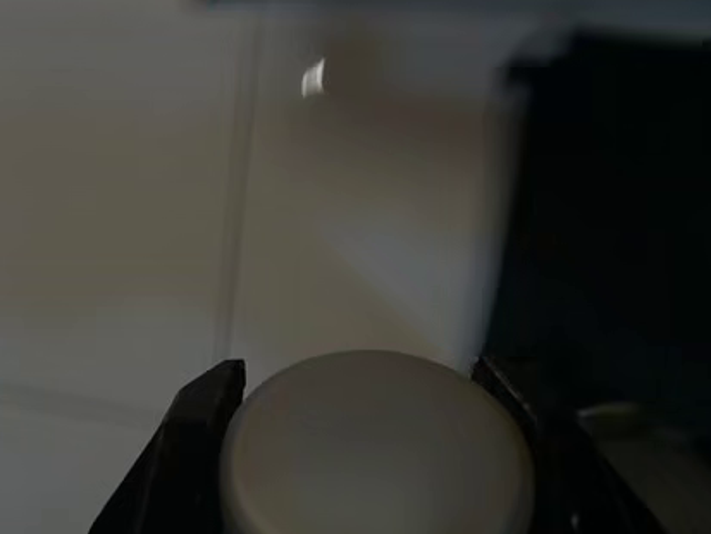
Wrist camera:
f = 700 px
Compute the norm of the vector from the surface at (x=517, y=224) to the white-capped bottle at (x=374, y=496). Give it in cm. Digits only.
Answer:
54.9
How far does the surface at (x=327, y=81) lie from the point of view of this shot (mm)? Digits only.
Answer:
596
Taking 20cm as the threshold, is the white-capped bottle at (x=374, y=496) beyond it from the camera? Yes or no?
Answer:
No
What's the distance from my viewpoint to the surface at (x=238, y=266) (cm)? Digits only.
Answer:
61.9
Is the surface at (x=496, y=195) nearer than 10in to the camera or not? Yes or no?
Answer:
No
